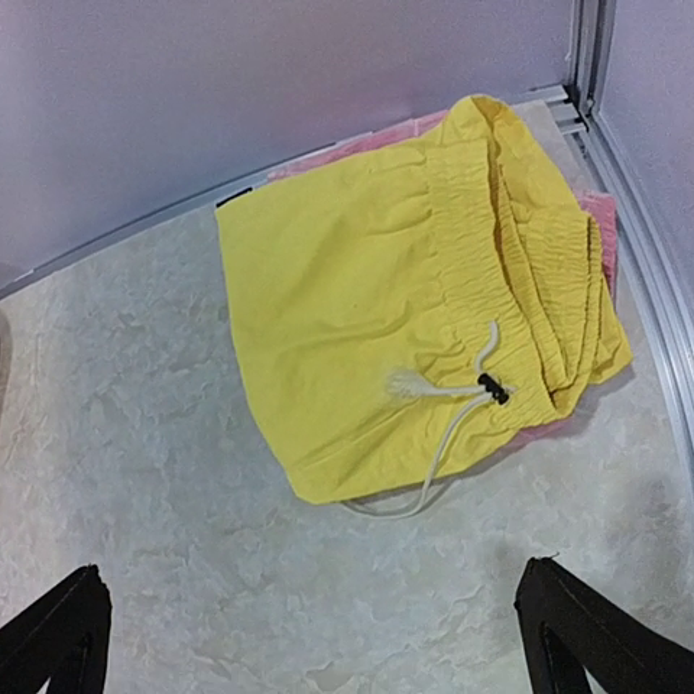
The gripper backs away from the yellow garment at column 379, row 333 by moving to the left.
Horizontal direction the white drawstring must be moved in the image to align with the gripper: left.
The yellow garment at column 379, row 333 is the target; the vertical direction the white drawstring needs to travel in the image is up.
